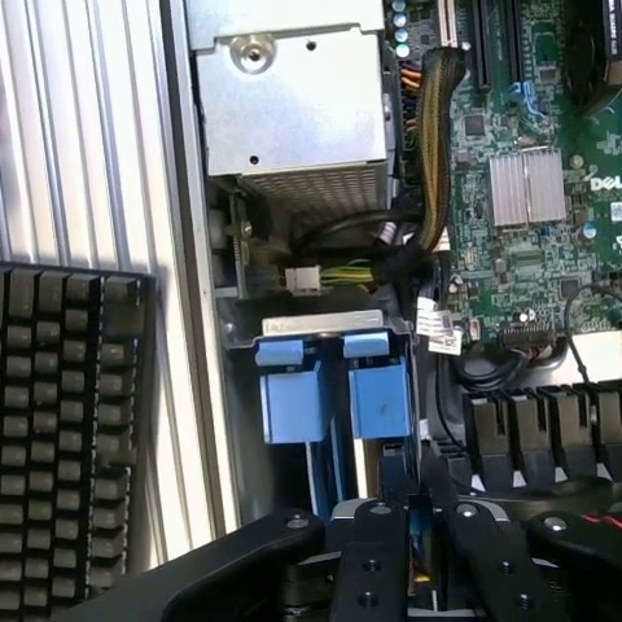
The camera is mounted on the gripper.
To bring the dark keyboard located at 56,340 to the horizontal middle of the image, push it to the right.
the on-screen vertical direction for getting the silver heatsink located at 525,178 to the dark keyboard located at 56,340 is down
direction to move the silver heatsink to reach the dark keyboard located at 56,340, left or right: left
